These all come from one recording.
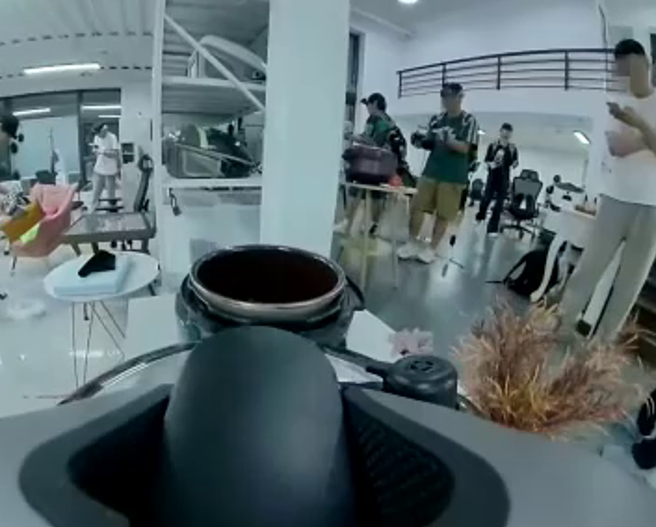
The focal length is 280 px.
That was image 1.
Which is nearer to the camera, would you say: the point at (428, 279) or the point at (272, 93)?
point at (272, 93)

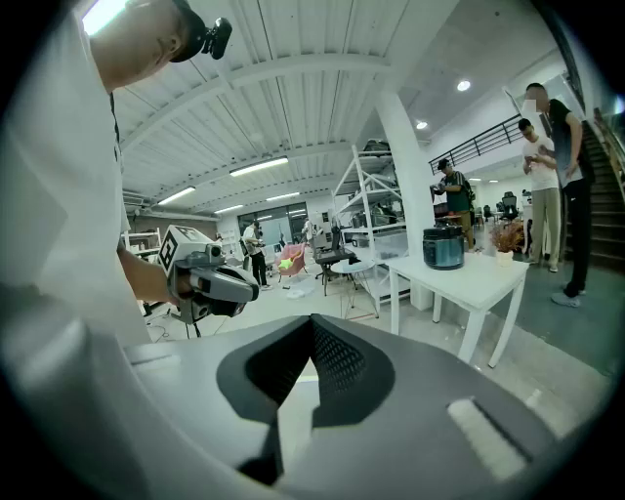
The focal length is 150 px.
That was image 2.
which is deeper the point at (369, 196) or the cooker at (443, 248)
point at (369, 196)

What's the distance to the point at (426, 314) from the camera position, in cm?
132.2

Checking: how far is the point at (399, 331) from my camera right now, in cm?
123.5

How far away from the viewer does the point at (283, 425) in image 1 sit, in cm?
8.8

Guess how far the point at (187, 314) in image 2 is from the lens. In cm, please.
18.3

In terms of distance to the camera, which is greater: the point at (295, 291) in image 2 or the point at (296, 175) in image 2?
point at (296, 175) in image 2

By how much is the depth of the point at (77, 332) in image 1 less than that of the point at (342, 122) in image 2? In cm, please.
76.2

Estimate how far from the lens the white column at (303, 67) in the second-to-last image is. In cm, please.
90.2

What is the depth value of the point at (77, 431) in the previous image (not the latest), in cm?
5.1

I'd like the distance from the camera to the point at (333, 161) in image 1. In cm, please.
110.0

